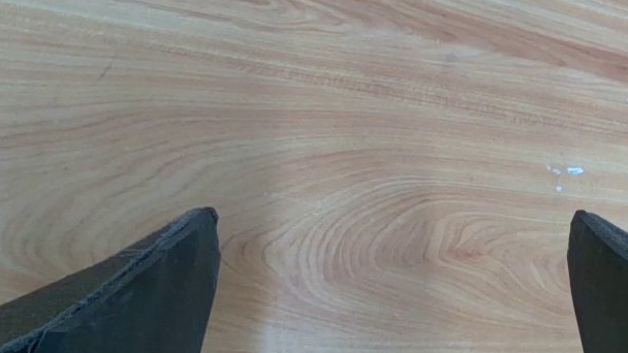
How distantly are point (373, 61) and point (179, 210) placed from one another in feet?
0.299

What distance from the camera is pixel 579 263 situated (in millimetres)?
134

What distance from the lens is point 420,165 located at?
25.3cm

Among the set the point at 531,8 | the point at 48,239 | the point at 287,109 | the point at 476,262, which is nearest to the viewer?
the point at 48,239

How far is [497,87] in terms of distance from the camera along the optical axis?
274 mm

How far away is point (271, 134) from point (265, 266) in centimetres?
4.4

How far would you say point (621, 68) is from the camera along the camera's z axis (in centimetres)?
30.6

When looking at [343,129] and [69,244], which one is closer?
[69,244]

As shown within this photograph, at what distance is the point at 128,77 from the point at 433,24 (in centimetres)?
12.1

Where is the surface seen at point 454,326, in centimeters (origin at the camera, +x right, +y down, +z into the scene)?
(5.3, 5.6, 24.8)

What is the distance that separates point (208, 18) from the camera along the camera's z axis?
230 mm

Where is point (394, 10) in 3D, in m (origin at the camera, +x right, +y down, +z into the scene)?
(0.032, -0.065, 0.260)

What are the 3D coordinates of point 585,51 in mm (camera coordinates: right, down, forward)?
(127, -59, 298)

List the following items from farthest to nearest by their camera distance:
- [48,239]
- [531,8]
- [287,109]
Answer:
[531,8], [287,109], [48,239]

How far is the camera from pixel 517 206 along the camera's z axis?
0.268 meters

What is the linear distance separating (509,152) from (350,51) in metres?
0.080

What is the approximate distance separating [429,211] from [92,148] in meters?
0.119

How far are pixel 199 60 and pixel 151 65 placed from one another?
0.62 inches

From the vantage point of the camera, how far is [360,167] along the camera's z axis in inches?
9.58

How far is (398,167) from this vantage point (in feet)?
0.817

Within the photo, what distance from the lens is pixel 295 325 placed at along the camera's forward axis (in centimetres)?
22.5

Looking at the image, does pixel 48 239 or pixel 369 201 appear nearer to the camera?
pixel 48 239

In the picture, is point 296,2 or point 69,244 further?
point 296,2
